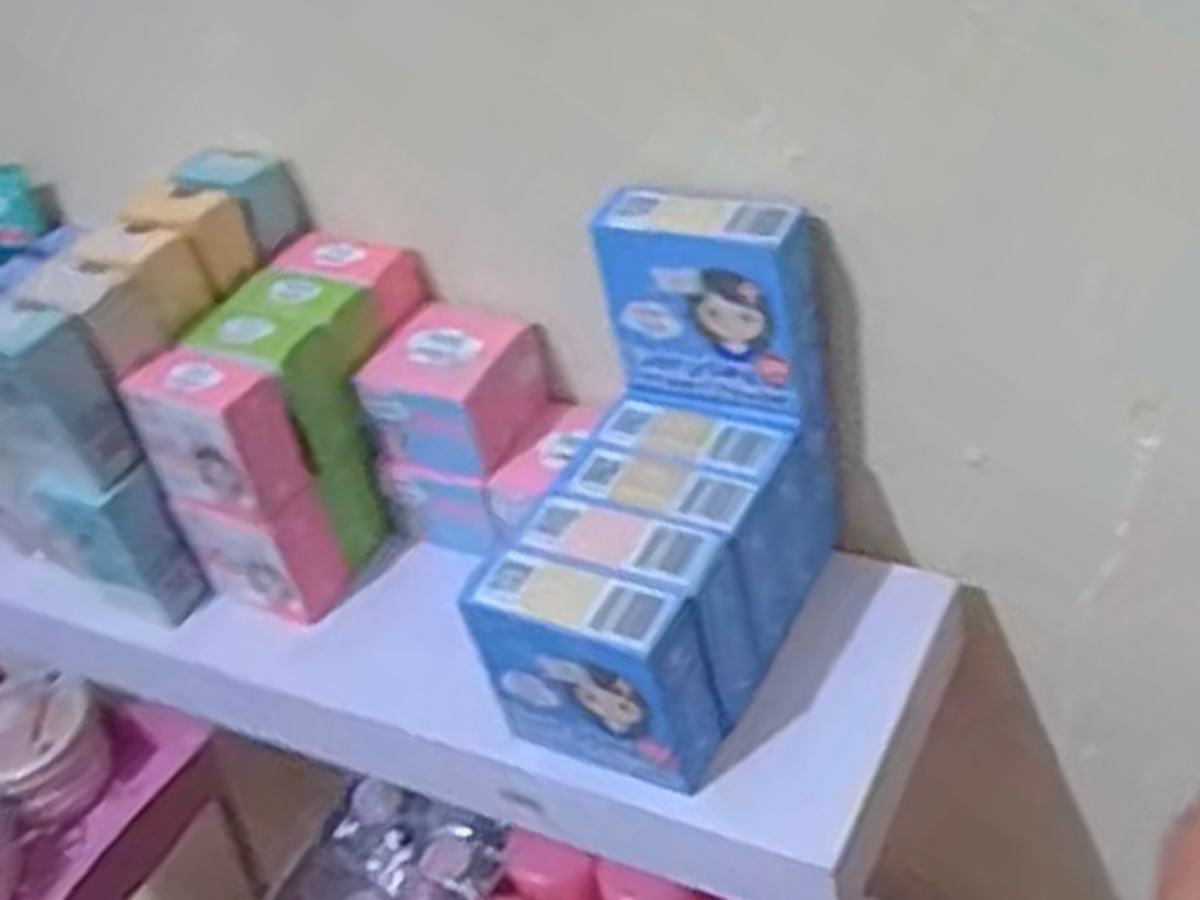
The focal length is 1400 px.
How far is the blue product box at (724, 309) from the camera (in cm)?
56.7
